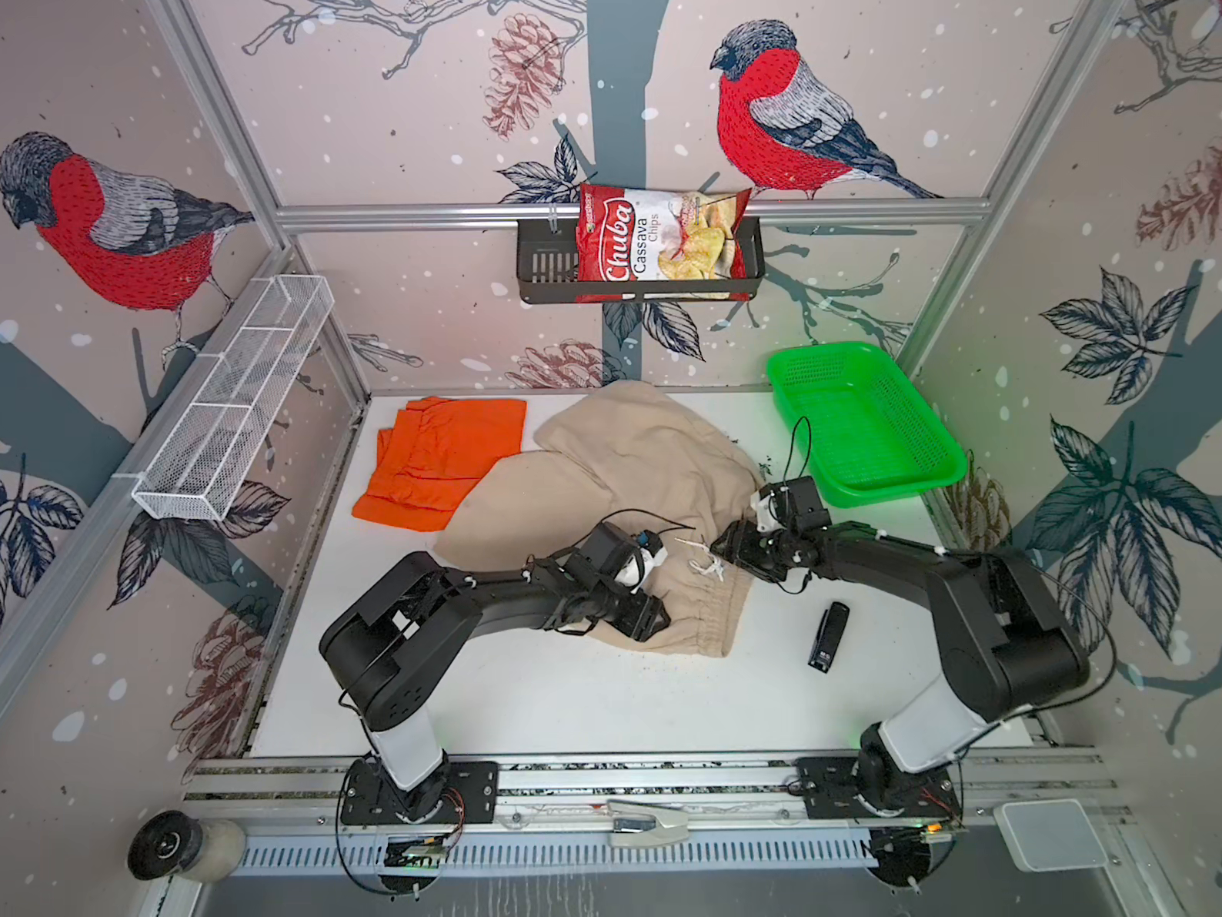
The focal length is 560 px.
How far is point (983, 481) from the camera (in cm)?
98.4
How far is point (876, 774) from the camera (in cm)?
66.3
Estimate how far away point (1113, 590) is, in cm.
74.0
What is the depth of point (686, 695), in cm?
83.6
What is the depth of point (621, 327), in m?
1.169
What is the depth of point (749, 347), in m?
1.197
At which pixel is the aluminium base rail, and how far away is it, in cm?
(735, 812), 73.4 cm
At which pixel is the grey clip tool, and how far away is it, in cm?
(635, 824), 70.6 cm
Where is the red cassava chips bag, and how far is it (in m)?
(626, 233), 0.888 m
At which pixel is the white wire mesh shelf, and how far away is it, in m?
(286, 317), 0.920 m
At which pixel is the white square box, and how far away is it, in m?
(1045, 835), 0.698 m
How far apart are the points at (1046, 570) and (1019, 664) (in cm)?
51.6
